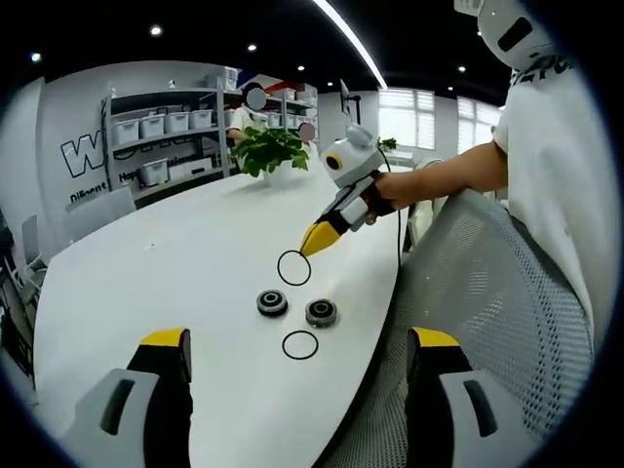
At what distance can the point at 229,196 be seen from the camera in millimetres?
864

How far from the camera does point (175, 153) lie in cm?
219.3

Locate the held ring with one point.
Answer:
(295, 266)

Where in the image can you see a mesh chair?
(467, 292)

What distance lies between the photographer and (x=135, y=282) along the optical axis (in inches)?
12.75

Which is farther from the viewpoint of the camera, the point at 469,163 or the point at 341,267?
the point at 341,267

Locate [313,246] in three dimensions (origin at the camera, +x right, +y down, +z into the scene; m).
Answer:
(0.007, 0.010, 0.246)

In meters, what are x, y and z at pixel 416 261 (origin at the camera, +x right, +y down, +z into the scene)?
(0.192, 0.042, 0.327)

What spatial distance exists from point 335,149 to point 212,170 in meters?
2.43

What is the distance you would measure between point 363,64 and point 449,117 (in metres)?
2.57

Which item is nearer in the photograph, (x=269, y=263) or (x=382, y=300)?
(x=382, y=300)

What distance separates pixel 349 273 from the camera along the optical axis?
35.6 centimetres

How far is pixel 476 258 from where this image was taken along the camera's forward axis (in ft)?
0.59

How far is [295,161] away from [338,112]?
5.18 metres

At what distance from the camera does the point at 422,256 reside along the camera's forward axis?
0.32 m

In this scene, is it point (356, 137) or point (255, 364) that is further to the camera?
point (356, 137)

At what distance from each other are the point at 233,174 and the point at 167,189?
0.95m

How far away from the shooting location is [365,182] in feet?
0.83

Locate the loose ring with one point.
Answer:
(301, 344)

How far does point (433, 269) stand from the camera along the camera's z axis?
266 millimetres
